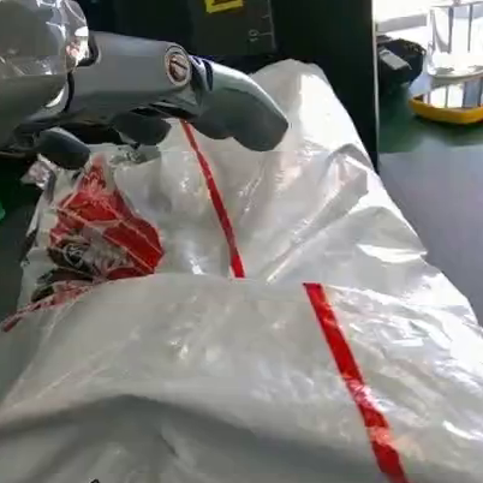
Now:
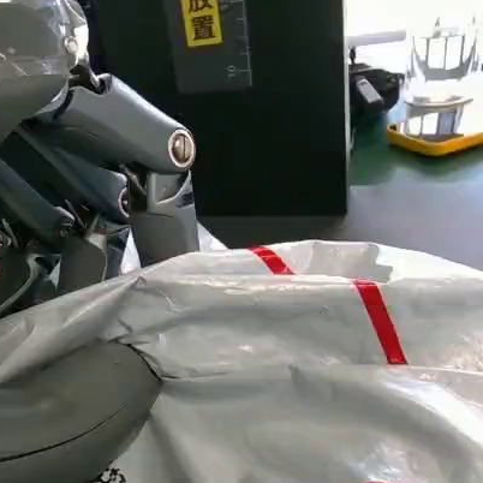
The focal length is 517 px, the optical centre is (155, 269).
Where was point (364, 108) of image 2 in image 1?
[386, 81]
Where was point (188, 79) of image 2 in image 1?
[207, 45]
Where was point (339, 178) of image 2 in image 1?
[369, 141]
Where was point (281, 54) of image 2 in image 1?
[305, 13]
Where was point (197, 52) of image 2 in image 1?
[217, 16]
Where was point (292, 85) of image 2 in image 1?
[317, 45]
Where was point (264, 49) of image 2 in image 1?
[287, 9]
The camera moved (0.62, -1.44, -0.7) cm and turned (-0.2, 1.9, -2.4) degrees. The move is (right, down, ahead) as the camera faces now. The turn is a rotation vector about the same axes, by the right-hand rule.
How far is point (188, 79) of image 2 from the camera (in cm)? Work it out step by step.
In image 1: (207, 45)
Lens distortion: small
Corrected for the turn = (207, 45) rotated by (0.2, -1.9, 2.4) degrees = (199, 46)
Shift in y = 46 - 79 = -33 px
Pixels from centre = 46 - 269 = -223 px
Depth = (focal length * move down - pixels from centre * move ahead) / shift = (517 * (-1.44) - (-223) * (-0.7)) / (-33) = (-744.48 - 156.1) / (-33) = -900.58 / (-33) = 27.3 cm
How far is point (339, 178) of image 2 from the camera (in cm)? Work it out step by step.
In image 1: (369, 141)
Lens distortion: small
Corrected for the turn = (369, 141) rotated by (0.2, -1.9, 2.4) degrees = (354, 149)
Shift in y = 149 - 178 = -29 px
Pixels from centre = 149 - 269 = -120 px
Depth = (focal length * move down - pixels from centre * move ahead) / shift = (517 * (-1.44) - (-120) * (-0.7)) / (-29) = (-744.48 - 84) / (-29) = -828.48 / (-29) = 28.6 cm
